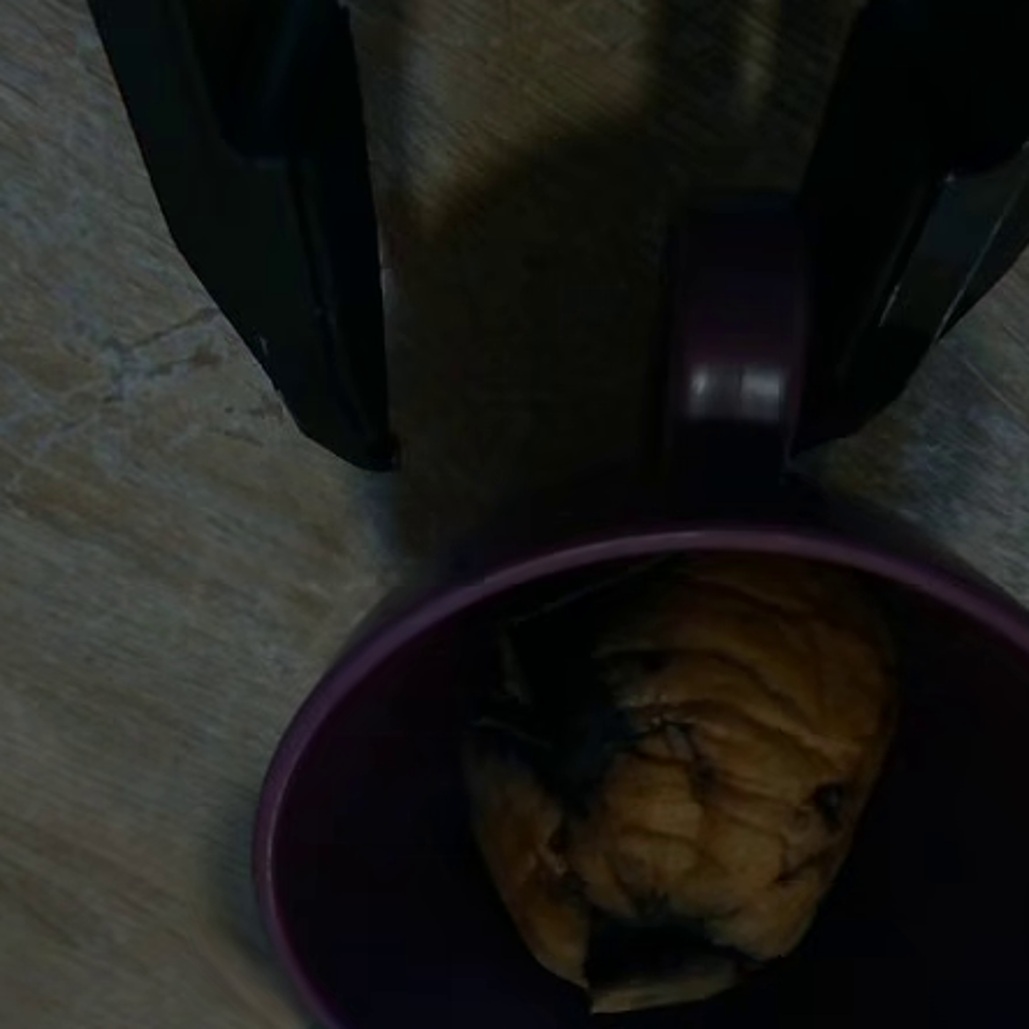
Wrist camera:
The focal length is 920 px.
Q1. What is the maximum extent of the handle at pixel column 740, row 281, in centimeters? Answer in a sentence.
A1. Judging from the image, the handle at pixel column 740, row 281 is about 2.6 cm long.

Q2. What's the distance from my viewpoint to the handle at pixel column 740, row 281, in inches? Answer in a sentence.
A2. Along the camera's viewing axis, the handle at pixel column 740, row 281 is 3.2 in out.

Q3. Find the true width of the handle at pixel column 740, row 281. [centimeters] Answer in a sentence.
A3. A gripper closing on the handle at pixel column 740, row 281 needs an opening of about 1.2 cm.

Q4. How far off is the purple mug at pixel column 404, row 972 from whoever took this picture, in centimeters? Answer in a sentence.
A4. In this image, the depth of the purple mug at pixel column 404, row 972 is roughly 13.6 cm.

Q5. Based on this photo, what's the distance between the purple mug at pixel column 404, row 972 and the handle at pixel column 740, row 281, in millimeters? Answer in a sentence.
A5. In the real scene, the purple mug at pixel column 404, row 972 and the handle at pixel column 740, row 281 are separated by 108 mm, point to point.

